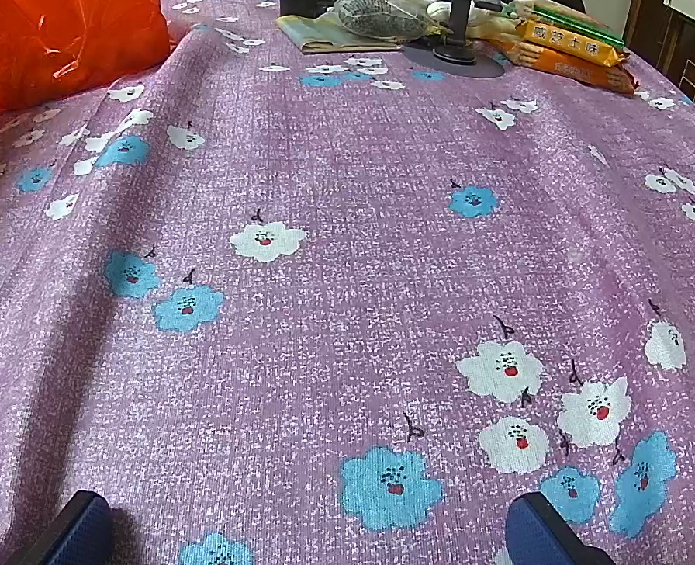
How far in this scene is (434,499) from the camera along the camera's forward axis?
0.357 feet

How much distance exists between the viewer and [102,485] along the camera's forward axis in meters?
0.10

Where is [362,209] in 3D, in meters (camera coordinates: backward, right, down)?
(-0.192, 0.006, -0.030)

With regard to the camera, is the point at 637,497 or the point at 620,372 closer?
the point at 637,497

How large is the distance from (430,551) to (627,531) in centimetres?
5.7

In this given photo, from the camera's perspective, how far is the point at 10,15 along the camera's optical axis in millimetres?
231

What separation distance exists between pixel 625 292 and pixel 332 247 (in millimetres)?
115

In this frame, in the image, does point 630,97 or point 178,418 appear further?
point 630,97

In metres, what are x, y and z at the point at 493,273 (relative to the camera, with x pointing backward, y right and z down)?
(-0.167, 0.053, -0.004)

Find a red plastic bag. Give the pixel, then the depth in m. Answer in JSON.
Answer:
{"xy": [15, 17], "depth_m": 0.234}

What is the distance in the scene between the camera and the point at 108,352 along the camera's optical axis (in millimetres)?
135

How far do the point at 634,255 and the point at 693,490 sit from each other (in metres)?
0.10

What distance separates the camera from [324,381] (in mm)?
133

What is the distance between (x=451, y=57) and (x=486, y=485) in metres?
0.34

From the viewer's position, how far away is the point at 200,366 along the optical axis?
0.13 metres

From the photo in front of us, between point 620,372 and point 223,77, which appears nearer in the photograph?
point 620,372

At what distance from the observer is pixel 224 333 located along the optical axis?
144 mm

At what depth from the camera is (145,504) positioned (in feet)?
0.34
